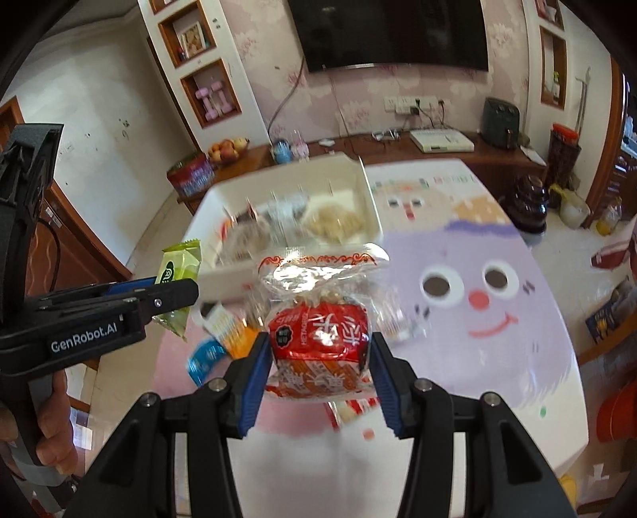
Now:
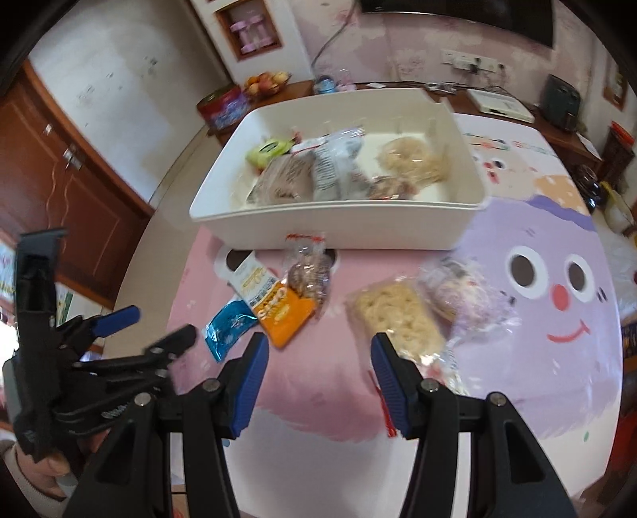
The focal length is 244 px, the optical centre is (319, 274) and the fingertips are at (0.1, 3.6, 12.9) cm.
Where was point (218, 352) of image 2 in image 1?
[198, 378]
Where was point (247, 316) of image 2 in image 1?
[218, 350]
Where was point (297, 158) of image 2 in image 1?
[250, 225]
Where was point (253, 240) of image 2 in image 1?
[219, 293]
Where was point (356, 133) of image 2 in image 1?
[298, 198]
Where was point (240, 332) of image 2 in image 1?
[213, 362]
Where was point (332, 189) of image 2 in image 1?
[281, 246]
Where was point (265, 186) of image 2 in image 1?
[227, 250]
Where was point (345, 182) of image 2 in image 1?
[291, 239]
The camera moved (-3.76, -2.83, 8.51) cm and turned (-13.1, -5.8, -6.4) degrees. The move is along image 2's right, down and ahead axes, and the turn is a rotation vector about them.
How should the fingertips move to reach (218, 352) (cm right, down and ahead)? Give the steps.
In image 1: (198, 378)
Lens distortion: too large to triangulate
Estimated depth ~ 24.7 cm
Right of the camera ~ -11.3 cm
Down from the camera ~ 8.7 cm
Offset = (right, down, depth) - fingertips = (-11.3, 8.7, 24.7) - (0.1, 3.6, 12.9) = (-11.4, 5.1, 11.8) cm
Between the fingers? no
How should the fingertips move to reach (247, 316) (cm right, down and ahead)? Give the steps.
In image 1: (218, 350)
Lens distortion: too large to triangulate
Estimated depth ~ 25.2 cm
Right of the camera ~ -7.8 cm
Down from the camera ~ 4.6 cm
Offset = (right, down, depth) - fingertips = (-7.8, 4.6, 25.2) - (0.1, 3.6, 12.9) = (-7.9, 1.0, 12.3) cm
Between the fingers? no
